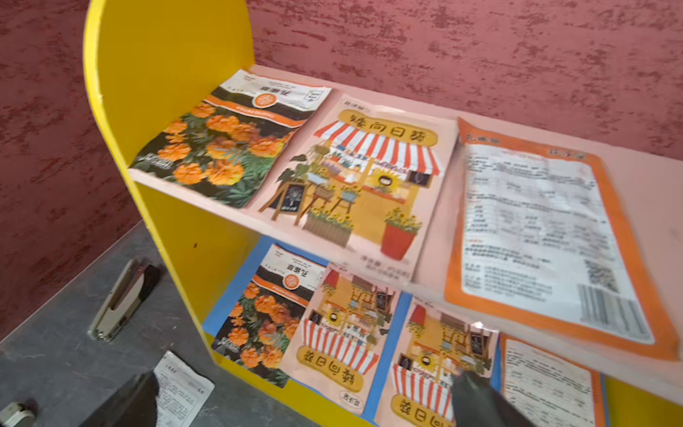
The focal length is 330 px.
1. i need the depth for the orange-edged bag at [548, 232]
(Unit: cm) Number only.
23.3
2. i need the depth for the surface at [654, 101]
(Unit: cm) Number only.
41.6
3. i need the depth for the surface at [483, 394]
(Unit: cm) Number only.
8.9
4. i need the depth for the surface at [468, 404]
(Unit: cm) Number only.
9.1
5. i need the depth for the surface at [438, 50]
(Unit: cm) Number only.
46.7
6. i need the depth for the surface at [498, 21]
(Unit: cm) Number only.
42.0
